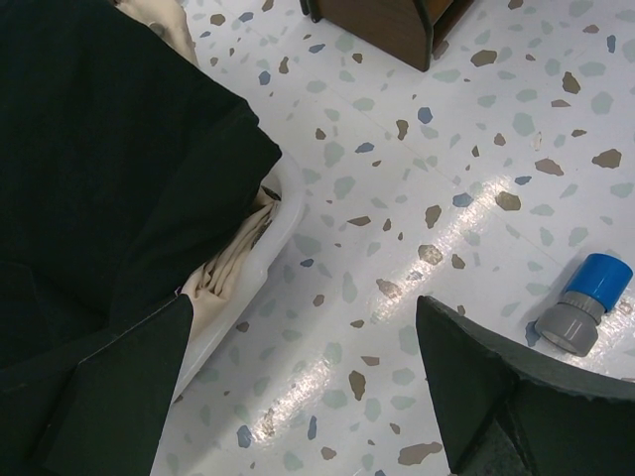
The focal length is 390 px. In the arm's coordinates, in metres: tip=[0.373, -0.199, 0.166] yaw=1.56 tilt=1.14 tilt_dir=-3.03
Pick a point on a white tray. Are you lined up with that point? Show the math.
White tray: pixel (283, 180)
Where the gripper would land if lowered vertically: (362, 329)
Offset right in the picture ≈ -0.027 m
Offset up in the picture ≈ 0.077 m
Picture right, in the arm's axes = (cos(yaw), sin(yaw)) = (cos(1.56), sin(1.56)) = (0.011, 1.000)
Picture up, in the arm's axes = (-sin(yaw), cos(yaw)) = (-1.000, 0.011)
Move = offset right * picture right + offset up * picture up = -0.027 * (0.011, 1.000) + 0.077 * (-1.000, 0.011) = (-0.077, -0.026) m
Target = tip + move = (0.373, -0.199) + (-0.077, -0.026) = (0.296, -0.225) m
Distance to move = sqrt((-0.077)^2 + (-0.026)^2) = 0.081 m
Lined up (within 0.02 m)? 0.081 >= 0.02, so no
